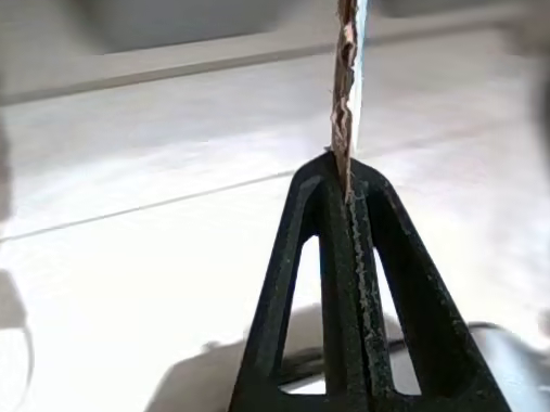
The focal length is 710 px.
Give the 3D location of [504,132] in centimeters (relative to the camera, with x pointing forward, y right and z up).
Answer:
(104.8, 33.4, 10.8)

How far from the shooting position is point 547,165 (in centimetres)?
101.4

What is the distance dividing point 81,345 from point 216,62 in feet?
1.223

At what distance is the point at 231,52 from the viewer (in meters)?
0.882

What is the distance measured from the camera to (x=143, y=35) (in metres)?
0.741

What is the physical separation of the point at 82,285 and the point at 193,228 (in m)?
0.145

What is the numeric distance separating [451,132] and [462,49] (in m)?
0.137

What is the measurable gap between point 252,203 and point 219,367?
0.203 meters

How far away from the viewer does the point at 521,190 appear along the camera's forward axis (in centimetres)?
103.0

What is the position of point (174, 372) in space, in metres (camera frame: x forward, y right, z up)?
(0.804, -0.117, -0.187)

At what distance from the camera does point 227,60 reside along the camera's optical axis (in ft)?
2.912

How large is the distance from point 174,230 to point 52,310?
164 millimetres

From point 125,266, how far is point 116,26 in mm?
270

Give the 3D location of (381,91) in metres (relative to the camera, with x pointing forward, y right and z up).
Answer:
(0.994, 0.144, 0.160)

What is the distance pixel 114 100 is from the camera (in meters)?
0.851

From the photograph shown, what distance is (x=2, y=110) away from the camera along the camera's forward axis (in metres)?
0.794

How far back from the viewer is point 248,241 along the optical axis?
2.866 ft

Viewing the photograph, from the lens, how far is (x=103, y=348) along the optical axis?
0.784 meters
